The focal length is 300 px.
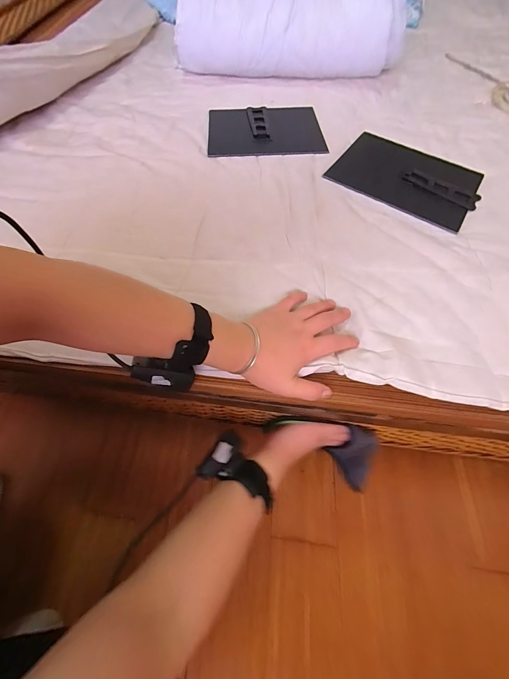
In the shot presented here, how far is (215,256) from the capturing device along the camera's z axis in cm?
44.9

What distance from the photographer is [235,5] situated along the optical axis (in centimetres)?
56.5

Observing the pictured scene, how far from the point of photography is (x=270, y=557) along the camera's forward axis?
0.62 meters

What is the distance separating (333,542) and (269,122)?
0.90 meters

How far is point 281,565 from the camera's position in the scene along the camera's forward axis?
618 millimetres

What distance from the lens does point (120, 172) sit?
0.54 metres

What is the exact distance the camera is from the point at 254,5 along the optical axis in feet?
1.88

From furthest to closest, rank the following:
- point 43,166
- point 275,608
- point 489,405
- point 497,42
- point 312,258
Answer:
1. point 497,42
2. point 275,608
3. point 43,166
4. point 312,258
5. point 489,405

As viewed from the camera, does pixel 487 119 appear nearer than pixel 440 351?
No

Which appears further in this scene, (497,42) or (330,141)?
(497,42)

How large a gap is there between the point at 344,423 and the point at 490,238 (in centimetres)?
37.2

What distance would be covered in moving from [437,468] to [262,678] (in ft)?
1.62

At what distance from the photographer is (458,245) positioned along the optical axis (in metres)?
0.48

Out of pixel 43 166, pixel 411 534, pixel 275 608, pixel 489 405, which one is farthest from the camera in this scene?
pixel 411 534

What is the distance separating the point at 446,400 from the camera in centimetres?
36.2

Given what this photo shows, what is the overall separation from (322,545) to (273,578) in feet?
0.35

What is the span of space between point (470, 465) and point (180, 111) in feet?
4.28

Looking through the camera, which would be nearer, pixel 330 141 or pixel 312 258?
pixel 312 258

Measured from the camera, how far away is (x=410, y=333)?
0.40m

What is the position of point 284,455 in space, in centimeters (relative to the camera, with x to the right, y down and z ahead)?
(3.8, 15.3, 43.4)

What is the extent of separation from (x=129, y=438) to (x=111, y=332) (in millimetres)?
583

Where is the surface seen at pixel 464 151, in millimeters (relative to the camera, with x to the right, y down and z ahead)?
(426, -387, 608)

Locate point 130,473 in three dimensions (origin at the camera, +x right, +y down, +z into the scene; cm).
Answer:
(-28.3, 29.5, 69.8)
